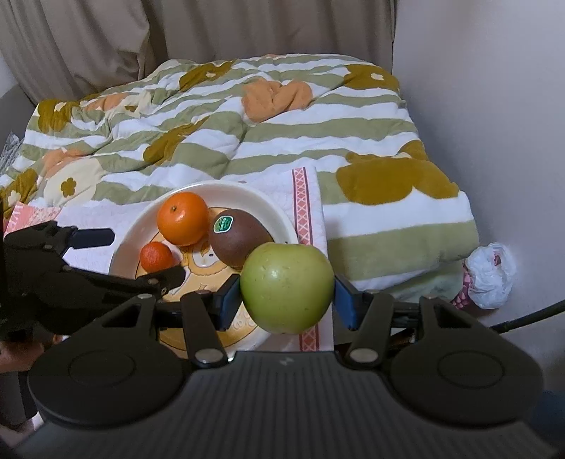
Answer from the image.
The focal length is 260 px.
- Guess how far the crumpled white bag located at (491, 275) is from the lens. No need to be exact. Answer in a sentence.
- From the lens, the crumpled white bag located at (491, 275) is about 47 centimetres away.
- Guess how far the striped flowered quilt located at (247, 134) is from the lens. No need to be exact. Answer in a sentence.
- From the lens, the striped flowered quilt located at (247, 134) is about 70 centimetres away.
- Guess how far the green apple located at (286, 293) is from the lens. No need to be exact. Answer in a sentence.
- From the lens, the green apple located at (286, 293) is about 11 centimetres away.
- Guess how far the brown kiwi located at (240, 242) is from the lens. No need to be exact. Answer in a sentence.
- From the lens, the brown kiwi located at (240, 242) is about 23 centimetres away.
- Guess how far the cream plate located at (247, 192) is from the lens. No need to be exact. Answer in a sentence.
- From the lens, the cream plate located at (247, 192) is about 28 centimetres away.
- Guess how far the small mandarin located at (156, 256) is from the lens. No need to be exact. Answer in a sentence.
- From the lens, the small mandarin located at (156, 256) is about 24 centimetres away.
